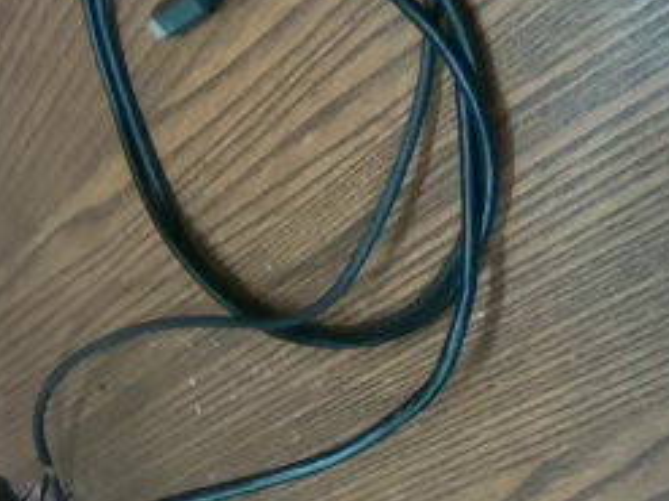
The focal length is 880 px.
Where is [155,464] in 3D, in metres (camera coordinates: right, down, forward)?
(-0.068, 0.083, 0.365)

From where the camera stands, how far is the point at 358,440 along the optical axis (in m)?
0.294

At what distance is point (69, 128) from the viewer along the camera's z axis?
345 mm

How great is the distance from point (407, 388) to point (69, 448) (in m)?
0.181

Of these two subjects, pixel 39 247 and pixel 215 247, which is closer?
pixel 215 247

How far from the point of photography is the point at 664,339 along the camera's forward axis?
0.224 metres

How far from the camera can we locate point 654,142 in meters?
0.212

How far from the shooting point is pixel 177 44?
0.301 m

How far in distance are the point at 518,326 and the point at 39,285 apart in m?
0.214

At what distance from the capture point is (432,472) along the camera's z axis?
0.283 metres

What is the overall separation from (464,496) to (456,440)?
1.9 centimetres

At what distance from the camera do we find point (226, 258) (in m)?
0.313

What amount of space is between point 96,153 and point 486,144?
16.5 cm

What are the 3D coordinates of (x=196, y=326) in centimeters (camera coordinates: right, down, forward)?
(-4.7, 2.7, 32.8)

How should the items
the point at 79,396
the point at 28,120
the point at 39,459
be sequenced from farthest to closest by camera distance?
the point at 39,459
the point at 79,396
the point at 28,120

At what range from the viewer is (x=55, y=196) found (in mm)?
360

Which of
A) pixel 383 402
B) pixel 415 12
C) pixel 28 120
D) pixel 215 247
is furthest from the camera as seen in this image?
pixel 28 120

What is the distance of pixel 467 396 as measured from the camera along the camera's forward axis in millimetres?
267

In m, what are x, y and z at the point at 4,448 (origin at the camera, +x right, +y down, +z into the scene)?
(-0.145, 0.088, 0.427)

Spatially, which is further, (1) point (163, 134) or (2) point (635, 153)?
(1) point (163, 134)

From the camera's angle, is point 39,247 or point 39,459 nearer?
point 39,247

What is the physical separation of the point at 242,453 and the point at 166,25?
0.504 feet

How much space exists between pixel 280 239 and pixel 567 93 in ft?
0.371
